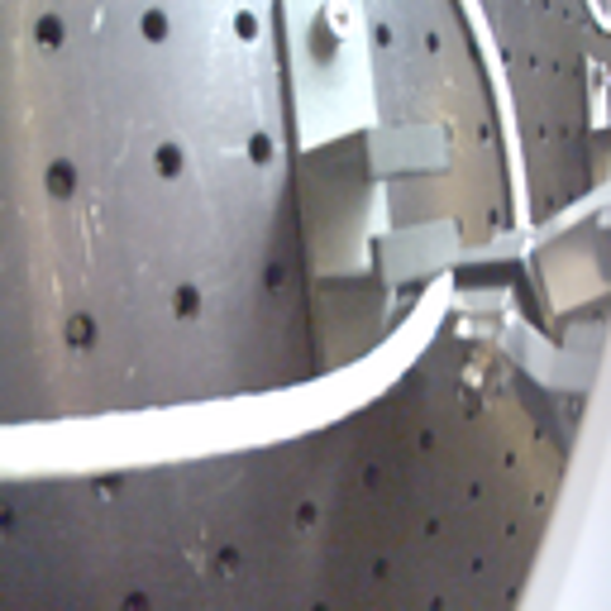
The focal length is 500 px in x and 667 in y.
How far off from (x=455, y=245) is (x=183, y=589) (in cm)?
9.2

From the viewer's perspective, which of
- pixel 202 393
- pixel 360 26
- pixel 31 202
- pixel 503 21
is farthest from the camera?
pixel 503 21

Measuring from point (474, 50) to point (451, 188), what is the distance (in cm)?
4.9

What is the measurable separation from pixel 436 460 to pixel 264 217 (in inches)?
3.39

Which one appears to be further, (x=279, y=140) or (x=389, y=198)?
(x=389, y=198)

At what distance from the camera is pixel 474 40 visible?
176 mm

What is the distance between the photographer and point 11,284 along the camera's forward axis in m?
0.087

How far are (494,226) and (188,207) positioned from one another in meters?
0.122

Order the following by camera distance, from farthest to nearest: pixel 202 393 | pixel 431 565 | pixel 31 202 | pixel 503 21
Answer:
1. pixel 503 21
2. pixel 431 565
3. pixel 202 393
4. pixel 31 202

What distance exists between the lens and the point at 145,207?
4.09 inches

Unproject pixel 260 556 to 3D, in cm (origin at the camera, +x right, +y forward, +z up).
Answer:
(-1.3, 12.2, -4.7)

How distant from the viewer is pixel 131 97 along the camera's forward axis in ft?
0.331

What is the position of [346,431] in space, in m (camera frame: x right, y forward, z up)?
(0.010, 0.138, -0.026)

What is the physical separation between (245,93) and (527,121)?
0.136m

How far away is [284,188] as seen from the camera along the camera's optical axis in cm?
12.5

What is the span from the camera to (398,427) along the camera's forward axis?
0.493 ft

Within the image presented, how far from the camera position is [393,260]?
0.109 m

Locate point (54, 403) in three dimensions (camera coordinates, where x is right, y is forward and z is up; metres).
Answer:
(-0.052, 0.092, -0.014)

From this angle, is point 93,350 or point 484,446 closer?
point 93,350

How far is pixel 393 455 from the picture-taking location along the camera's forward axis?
149 millimetres

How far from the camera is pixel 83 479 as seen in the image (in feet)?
0.314

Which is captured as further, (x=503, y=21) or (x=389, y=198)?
(x=503, y=21)
